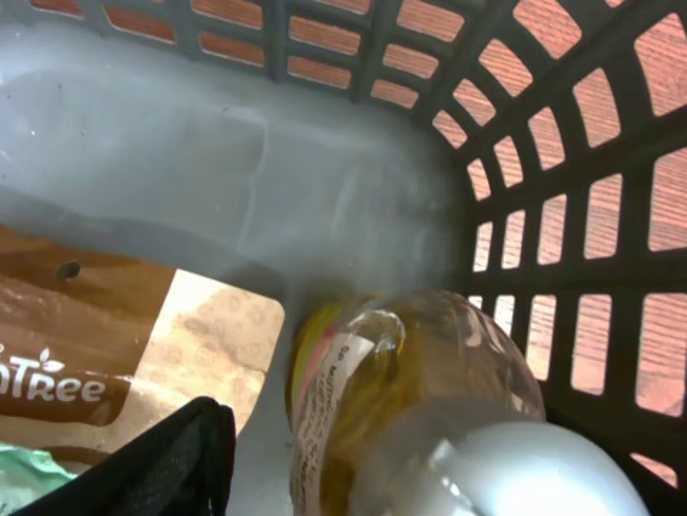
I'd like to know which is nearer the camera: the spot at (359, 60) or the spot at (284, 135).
the spot at (359, 60)

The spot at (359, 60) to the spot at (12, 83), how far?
~14.6 centimeters

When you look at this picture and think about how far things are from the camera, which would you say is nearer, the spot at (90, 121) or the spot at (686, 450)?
the spot at (686, 450)

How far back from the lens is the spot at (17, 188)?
~20.0 centimeters

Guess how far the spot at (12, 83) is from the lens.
~20.2 centimeters

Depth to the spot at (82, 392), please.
~16.6 centimeters

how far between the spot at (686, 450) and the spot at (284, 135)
~18.9 centimeters

